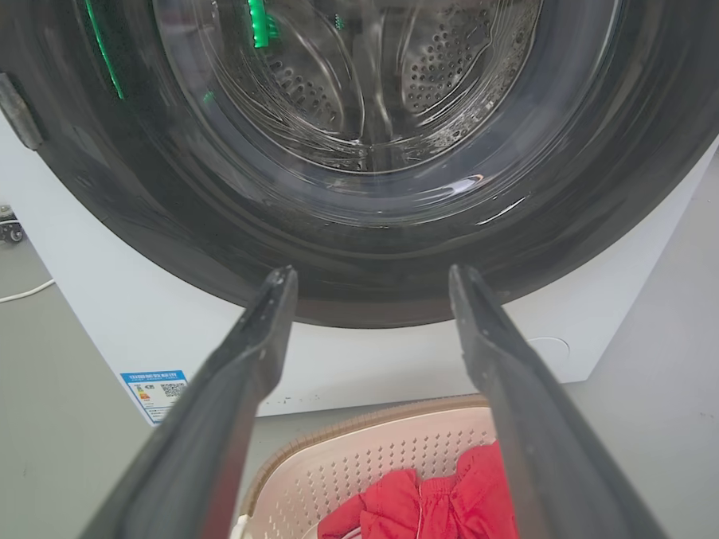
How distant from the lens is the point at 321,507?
437mm

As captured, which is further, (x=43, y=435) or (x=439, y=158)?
(x=43, y=435)

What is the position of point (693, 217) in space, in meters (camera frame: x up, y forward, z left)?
(0.131, 0.925, -0.853)

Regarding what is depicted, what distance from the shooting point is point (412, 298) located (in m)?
0.36

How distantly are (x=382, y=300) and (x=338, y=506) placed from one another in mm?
240

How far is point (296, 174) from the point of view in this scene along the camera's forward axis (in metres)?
0.34

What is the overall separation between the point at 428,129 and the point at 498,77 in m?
0.07

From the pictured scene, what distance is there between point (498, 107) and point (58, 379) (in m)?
0.74

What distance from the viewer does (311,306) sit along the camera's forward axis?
0.36 m

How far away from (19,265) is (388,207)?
3.018 ft

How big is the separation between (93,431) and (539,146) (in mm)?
665

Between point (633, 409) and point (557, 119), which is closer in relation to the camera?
point (557, 119)

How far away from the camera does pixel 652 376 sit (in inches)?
23.36

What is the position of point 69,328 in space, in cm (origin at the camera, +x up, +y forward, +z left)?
(-10.5, 71.8, 51.7)

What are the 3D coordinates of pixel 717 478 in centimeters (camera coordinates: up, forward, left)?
(-27.5, 47.1, -46.6)

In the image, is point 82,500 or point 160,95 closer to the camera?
point 160,95

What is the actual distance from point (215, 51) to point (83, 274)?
0.758 feet

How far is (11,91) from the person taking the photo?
23.0cm

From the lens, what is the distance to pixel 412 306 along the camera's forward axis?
0.36 metres

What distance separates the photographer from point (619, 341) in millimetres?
647

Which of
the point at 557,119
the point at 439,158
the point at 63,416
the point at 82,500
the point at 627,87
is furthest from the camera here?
the point at 63,416

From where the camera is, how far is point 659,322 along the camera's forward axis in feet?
2.23

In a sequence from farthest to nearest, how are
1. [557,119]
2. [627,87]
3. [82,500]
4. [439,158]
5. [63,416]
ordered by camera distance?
[63,416] > [82,500] > [439,158] > [557,119] > [627,87]
